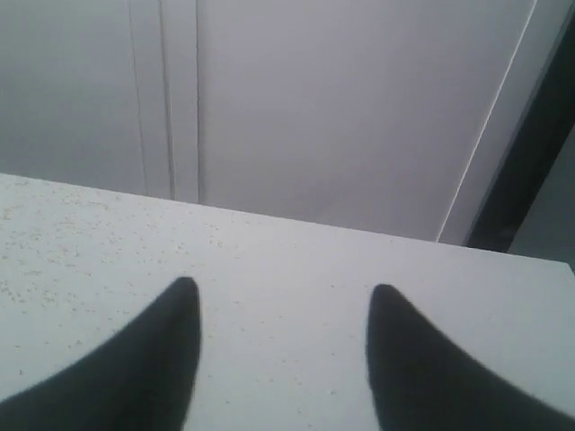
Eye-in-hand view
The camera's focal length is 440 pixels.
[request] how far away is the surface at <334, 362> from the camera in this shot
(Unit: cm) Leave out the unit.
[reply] 33.8
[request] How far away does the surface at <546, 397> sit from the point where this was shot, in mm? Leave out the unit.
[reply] 330
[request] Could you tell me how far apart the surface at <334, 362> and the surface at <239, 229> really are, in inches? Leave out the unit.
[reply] 6.7
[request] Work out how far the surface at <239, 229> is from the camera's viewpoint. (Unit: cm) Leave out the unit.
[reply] 45.4
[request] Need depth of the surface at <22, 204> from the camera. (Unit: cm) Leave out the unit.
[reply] 45.4
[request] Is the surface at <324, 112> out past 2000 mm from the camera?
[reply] no
